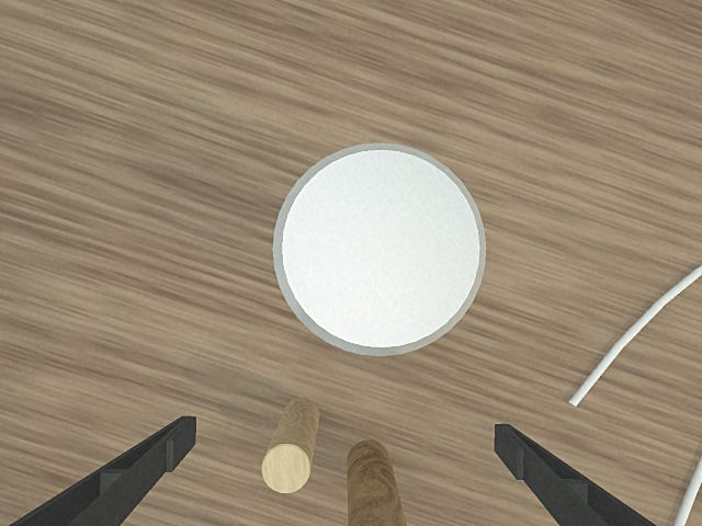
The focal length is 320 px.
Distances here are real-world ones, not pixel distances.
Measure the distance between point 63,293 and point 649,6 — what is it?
449 millimetres

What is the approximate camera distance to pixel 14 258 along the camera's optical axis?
0.692 ft

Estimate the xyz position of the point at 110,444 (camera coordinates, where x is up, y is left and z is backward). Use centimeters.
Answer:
(-12.0, 15.9, -21.0)

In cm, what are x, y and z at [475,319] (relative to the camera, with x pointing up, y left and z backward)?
(-3.8, -8.5, -21.7)

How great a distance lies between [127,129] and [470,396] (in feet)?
0.961

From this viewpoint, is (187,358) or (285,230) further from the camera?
(187,358)

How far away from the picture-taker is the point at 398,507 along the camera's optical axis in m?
0.158

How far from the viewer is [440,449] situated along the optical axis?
214 millimetres

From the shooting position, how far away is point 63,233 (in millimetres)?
212

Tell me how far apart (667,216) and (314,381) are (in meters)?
0.269

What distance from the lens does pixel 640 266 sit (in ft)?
0.722

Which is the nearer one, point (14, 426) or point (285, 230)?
point (285, 230)

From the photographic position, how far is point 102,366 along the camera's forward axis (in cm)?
21.1

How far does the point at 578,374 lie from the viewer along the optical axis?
21.8 centimetres

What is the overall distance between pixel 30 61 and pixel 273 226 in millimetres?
197

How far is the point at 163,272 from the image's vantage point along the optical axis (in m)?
0.213

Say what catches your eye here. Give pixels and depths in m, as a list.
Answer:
- can (380, 249): 0.106 m
- cylinder (372, 487): 0.166 m
